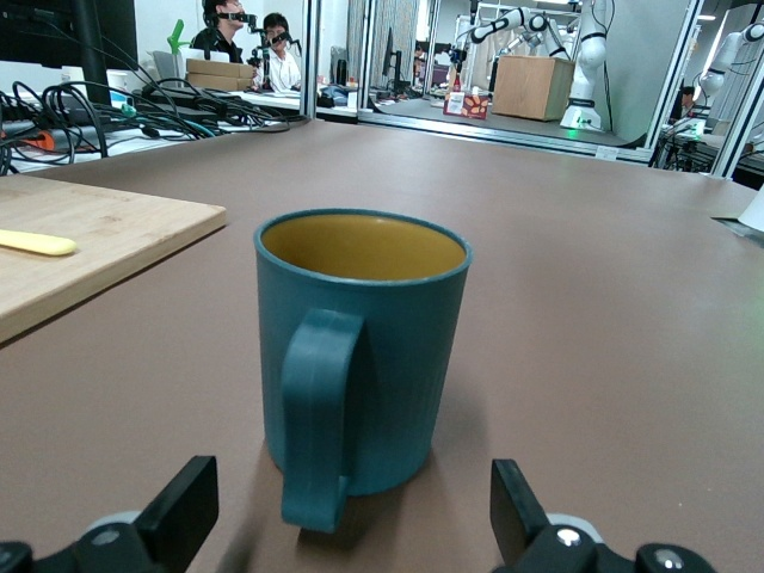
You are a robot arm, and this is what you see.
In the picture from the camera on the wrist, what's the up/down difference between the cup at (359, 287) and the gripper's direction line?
2.6 inches up.

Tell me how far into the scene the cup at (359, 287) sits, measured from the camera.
5.6 inches.

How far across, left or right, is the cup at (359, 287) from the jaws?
0.1 inches right.

